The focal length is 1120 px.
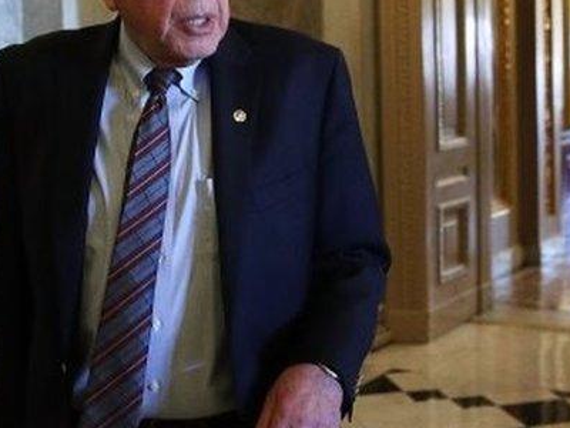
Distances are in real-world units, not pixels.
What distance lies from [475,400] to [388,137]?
1642 millimetres

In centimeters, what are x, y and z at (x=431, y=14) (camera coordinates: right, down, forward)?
(80, -109, 605)

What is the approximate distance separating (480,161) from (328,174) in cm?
524

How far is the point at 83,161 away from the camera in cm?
157

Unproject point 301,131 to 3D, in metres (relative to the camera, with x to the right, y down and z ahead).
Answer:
(0.02, -0.12, 1.61)

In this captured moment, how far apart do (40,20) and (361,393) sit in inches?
95.3

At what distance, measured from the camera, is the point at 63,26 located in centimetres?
381

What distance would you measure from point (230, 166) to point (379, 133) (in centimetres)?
470

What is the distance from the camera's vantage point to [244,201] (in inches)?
60.8

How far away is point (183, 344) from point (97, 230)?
20 centimetres

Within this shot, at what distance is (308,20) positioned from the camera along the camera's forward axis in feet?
20.0

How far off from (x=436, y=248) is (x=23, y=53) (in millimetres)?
4769

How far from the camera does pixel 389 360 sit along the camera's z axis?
593cm

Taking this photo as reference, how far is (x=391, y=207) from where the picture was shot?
20.4 ft

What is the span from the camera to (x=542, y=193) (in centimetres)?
850

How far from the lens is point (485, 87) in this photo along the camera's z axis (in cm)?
671

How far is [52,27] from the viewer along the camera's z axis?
389 cm

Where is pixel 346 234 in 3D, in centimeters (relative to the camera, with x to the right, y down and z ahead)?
(9, 3, 163)
